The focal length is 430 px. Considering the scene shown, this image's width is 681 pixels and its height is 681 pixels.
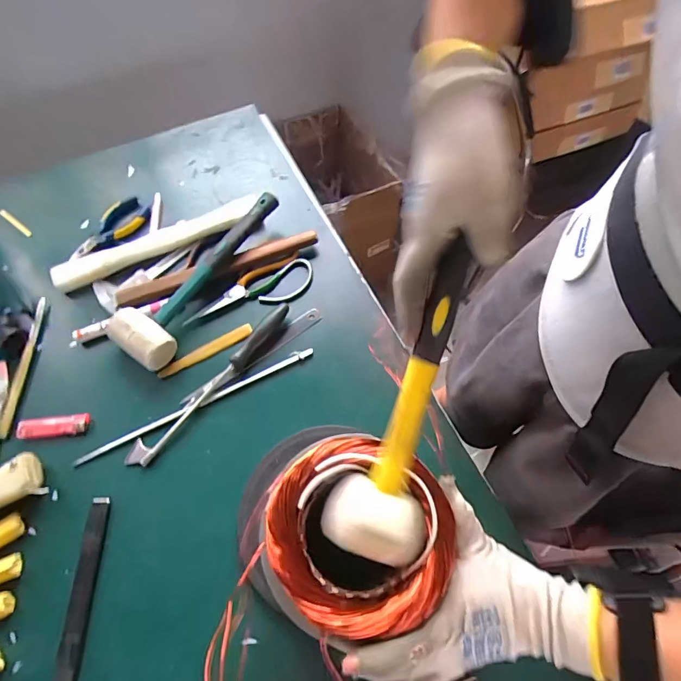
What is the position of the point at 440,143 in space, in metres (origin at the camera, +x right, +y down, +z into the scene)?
(0.060, -0.118, 0.255)

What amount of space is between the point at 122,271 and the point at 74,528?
0.332 metres

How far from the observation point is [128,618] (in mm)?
426

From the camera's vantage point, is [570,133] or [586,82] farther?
[570,133]

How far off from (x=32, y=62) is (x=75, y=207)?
26.60 inches

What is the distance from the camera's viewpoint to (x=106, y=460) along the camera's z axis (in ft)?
1.622

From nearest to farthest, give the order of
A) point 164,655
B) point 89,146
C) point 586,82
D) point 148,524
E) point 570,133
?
point 164,655
point 148,524
point 586,82
point 570,133
point 89,146

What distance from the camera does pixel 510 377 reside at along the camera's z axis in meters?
0.457

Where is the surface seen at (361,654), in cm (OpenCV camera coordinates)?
(1.4, 20.0, 27.3)

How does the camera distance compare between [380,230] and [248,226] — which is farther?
[380,230]

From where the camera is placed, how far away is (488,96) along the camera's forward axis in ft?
0.836

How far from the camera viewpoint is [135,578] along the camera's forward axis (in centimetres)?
44.2

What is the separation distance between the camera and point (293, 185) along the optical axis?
2.272ft

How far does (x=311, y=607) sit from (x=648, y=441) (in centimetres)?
27.9

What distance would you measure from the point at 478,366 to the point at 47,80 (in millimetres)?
1281

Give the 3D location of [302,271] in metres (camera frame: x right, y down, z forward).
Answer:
(-0.054, -0.099, 0.611)

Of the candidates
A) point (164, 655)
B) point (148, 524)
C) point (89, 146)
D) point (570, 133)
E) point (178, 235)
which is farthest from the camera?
point (89, 146)

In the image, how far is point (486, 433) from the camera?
704 mm

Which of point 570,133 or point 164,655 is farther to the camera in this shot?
point 570,133

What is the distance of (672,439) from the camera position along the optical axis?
1.052 ft

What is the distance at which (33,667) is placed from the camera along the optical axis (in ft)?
1.350

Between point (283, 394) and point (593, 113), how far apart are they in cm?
113.8

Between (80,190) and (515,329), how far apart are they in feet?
2.211
